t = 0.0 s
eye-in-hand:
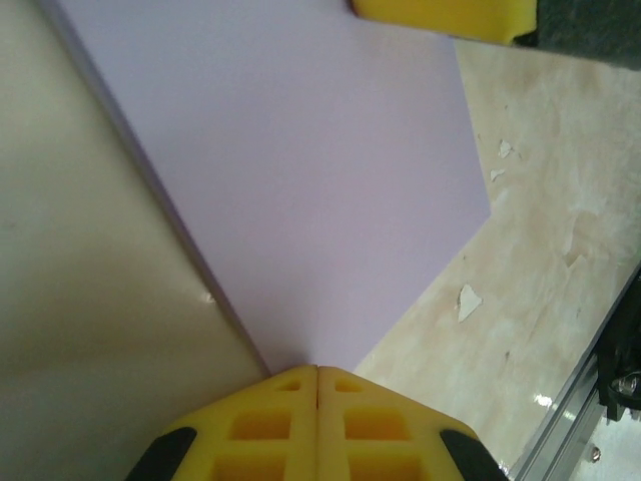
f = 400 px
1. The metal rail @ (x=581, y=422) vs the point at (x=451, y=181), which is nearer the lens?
The point at (x=451, y=181)
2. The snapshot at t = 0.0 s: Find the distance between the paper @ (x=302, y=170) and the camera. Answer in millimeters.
87 mm
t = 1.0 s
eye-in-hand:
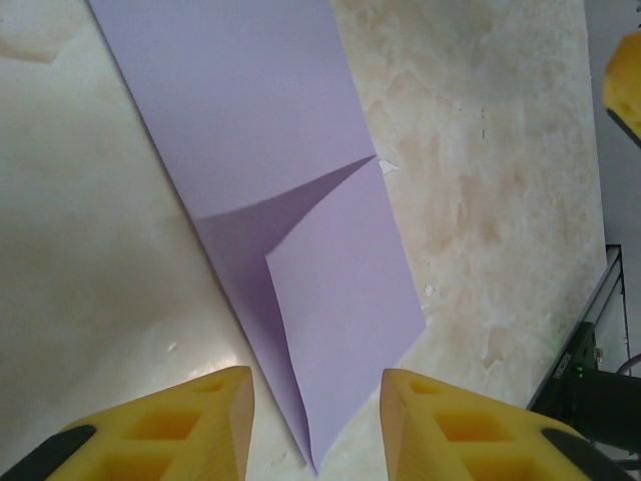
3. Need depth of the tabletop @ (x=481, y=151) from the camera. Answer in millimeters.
261 mm
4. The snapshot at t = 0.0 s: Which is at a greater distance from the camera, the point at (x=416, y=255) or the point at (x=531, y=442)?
The point at (x=531, y=442)
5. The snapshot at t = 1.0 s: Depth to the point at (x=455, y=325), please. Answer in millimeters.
234 mm
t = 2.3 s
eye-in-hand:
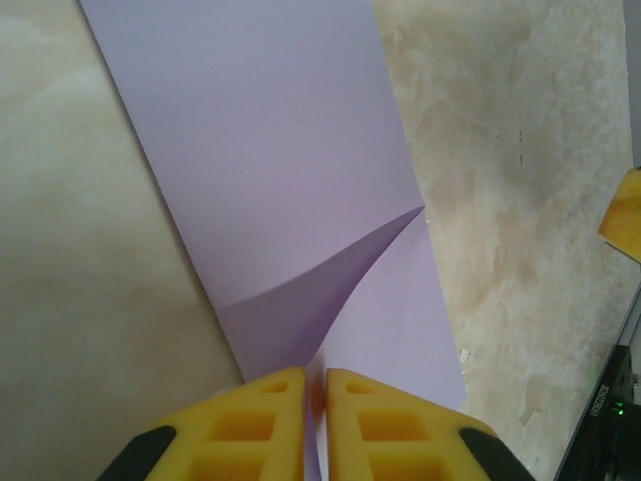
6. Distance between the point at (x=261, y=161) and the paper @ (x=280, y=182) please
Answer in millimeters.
8 mm
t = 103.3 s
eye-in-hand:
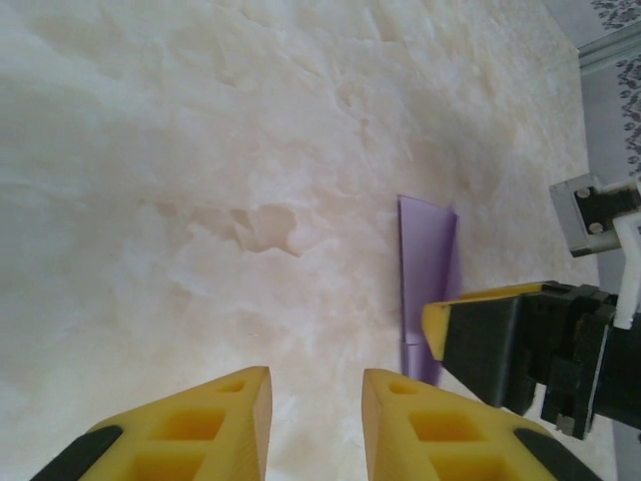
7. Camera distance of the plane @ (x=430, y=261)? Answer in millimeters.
297 mm
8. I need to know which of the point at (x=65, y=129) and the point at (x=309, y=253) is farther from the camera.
The point at (x=309, y=253)
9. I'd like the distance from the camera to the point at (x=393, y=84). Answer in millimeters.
294 mm
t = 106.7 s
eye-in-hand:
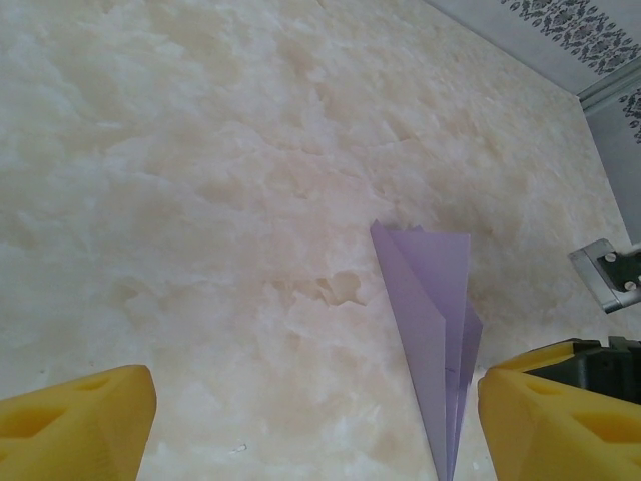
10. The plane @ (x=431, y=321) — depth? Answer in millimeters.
293 mm
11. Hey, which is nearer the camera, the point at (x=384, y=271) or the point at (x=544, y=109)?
The point at (x=384, y=271)
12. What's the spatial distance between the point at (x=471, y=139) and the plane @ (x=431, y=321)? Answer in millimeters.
279 mm
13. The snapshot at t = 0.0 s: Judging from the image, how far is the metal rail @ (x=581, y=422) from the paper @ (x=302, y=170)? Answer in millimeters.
261 mm
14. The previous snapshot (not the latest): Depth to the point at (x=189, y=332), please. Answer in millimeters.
171 mm
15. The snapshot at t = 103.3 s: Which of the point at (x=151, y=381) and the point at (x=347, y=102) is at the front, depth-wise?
The point at (x=151, y=381)
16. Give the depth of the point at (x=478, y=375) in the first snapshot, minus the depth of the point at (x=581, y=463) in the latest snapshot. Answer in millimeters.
89 mm
